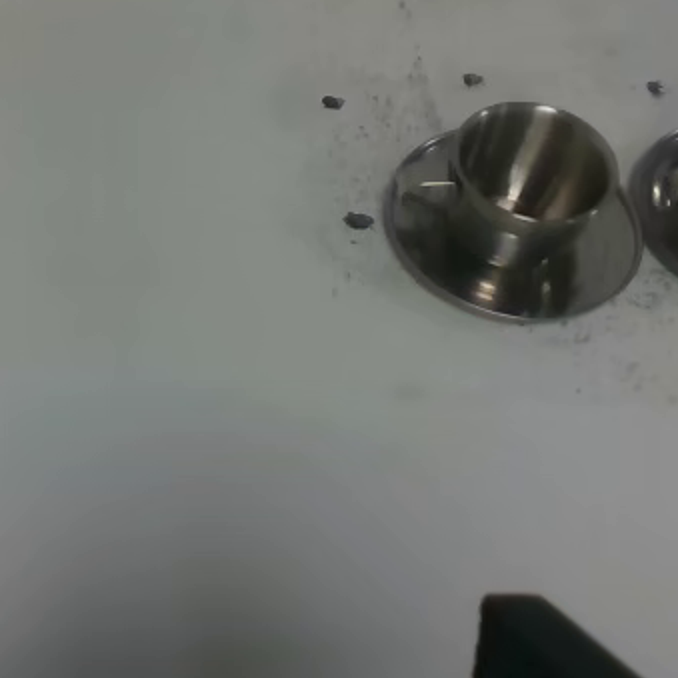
Check whether the width of the cup at (535, 173) is under 0.93 in.
No.
How far away does the cup at (535, 173) sit from the point where this was shot, in inches?
Approximately 17.7 in.
